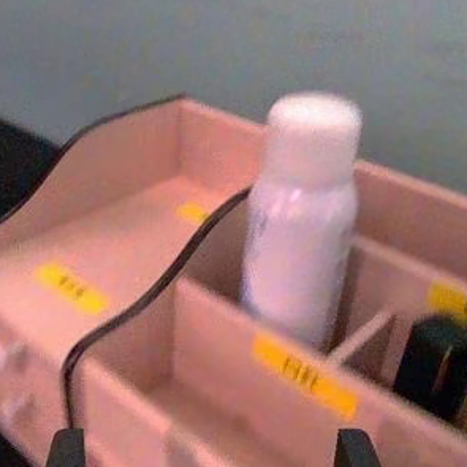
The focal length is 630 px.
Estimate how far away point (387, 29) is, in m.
0.385
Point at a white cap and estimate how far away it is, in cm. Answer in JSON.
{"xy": [314, 136], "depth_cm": 22.7}
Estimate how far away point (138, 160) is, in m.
0.398
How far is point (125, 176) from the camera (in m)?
0.396
